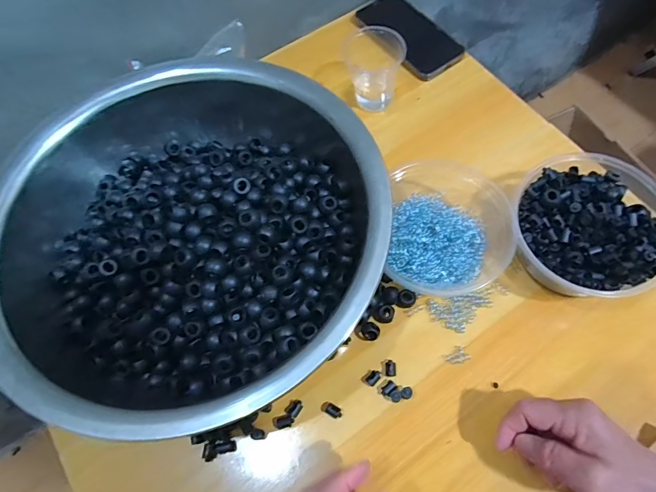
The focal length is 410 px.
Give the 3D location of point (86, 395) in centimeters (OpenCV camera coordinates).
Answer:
(-18.7, 11.8, 33.6)

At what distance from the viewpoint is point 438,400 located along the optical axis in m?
0.35

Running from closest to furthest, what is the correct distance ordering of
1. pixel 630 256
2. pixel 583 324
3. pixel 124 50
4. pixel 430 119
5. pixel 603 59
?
pixel 630 256
pixel 583 324
pixel 124 50
pixel 430 119
pixel 603 59

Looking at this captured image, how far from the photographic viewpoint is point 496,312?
0.38 meters

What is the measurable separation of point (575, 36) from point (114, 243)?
111.4cm

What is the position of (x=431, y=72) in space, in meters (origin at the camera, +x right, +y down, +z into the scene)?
(0.131, -0.213, 0.514)

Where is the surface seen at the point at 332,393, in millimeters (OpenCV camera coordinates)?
(5, 134, 367)

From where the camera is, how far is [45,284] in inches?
15.29

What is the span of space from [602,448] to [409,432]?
0.483ft

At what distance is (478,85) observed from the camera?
1.648 feet

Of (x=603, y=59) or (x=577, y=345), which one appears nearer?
(x=577, y=345)

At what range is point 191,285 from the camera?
0.35m

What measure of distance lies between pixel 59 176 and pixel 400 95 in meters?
0.37

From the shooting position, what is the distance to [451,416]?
346mm

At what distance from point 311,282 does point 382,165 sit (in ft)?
0.38

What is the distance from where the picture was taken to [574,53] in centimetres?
105.4

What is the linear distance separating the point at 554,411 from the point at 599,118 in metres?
1.08

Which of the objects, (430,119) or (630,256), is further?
(430,119)

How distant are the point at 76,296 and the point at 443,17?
65.9 cm

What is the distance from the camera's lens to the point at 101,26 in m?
0.43

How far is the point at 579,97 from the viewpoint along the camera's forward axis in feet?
3.53

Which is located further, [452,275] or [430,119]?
[430,119]

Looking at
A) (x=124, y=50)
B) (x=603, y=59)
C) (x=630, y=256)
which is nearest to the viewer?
(x=630, y=256)
